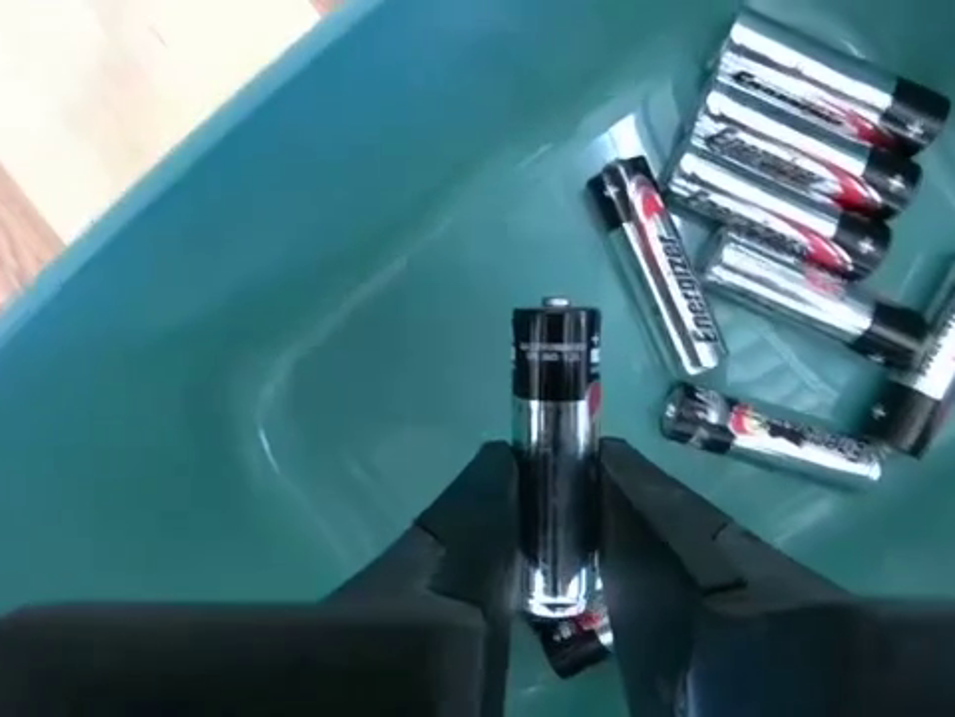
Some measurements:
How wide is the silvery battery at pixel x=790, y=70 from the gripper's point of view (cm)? 1.6 centimetres
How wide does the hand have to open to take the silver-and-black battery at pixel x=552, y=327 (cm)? 1.1 centimetres
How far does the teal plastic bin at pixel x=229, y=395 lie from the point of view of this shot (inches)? 6.1 inches
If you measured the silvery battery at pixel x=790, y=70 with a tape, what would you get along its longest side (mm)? 49 millimetres
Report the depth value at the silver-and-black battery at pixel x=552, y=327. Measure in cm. 9.3 centimetres
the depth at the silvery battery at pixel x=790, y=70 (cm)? 13.8 centimetres
